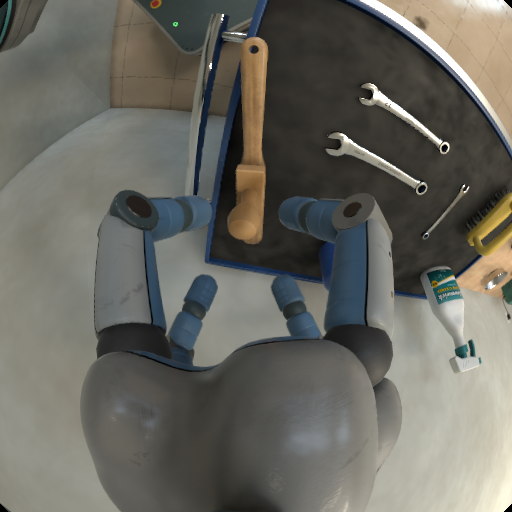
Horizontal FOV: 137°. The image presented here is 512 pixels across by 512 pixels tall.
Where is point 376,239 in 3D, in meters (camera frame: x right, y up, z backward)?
(0.040, 0.005, -0.064)

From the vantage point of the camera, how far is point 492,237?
11.92 inches

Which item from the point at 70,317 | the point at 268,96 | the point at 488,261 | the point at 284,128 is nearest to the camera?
the point at 268,96

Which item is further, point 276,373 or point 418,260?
point 418,260

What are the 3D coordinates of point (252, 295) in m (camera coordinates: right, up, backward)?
(-0.007, -0.074, -0.399)

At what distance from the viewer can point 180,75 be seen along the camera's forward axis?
792 millimetres

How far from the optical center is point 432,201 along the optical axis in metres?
0.268

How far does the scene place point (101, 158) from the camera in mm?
550

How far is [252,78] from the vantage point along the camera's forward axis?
0.143 m

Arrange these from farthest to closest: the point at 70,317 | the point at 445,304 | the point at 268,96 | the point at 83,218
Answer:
the point at 83,218 > the point at 445,304 > the point at 70,317 > the point at 268,96

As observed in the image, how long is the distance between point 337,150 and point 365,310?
0.237 metres

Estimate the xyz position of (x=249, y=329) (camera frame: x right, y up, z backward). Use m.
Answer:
(-0.011, -0.127, -0.356)

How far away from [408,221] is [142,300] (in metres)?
0.401

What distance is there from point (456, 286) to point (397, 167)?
374 mm

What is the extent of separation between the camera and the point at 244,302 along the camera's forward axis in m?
0.386

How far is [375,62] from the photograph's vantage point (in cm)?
13.7

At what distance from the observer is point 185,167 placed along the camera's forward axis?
1.981 ft

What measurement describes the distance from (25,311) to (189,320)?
0.413 meters

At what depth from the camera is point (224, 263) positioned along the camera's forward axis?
415 millimetres

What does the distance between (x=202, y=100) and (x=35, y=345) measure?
491 millimetres

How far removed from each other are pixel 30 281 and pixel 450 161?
0.788m

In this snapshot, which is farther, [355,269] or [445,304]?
[445,304]

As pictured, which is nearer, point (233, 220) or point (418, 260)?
point (233, 220)
